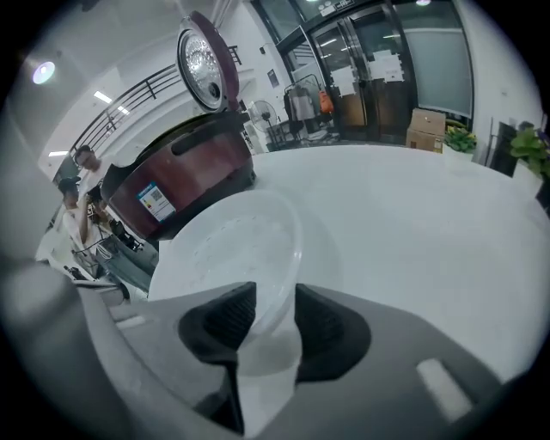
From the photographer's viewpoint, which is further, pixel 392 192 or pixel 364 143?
pixel 364 143

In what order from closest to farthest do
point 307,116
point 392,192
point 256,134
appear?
point 392,192 → point 307,116 → point 256,134

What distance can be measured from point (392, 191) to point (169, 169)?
0.36 metres

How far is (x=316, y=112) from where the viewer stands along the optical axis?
2.39 metres

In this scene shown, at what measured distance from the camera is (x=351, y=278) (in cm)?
11.4

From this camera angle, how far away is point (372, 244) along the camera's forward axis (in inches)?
5.02

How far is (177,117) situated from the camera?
2688 mm

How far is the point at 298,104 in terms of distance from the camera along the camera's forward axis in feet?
7.42

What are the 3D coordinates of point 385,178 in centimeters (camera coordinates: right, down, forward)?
(19.8, -7.9, 19.0)

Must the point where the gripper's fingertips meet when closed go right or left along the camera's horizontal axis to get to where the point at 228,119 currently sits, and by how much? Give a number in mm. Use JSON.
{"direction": "left", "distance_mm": 89}

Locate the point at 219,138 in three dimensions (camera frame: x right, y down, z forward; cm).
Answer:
(-10.7, -15.6, 20.9)

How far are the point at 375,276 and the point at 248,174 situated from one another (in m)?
0.30

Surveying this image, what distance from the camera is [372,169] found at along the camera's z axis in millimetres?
219

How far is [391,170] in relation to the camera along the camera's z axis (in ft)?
0.64

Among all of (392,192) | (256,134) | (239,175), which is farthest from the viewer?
(256,134)

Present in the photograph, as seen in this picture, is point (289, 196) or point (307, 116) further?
point (307, 116)

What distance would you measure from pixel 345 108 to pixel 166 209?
3337 mm

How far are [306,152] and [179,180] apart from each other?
39.5 cm

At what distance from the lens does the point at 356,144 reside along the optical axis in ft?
7.11

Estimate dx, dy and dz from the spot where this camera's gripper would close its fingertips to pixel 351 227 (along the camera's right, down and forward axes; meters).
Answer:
(0.103, -0.046, 0.048)

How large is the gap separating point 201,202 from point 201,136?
0.12m

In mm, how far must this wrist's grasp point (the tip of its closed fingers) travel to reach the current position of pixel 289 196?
184

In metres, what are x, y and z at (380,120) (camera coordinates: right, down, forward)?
(1.898, -1.852, 1.643)

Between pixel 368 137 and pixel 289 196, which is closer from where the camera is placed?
pixel 289 196

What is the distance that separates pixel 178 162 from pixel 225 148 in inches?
3.65

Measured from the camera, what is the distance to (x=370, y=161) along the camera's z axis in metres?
0.24
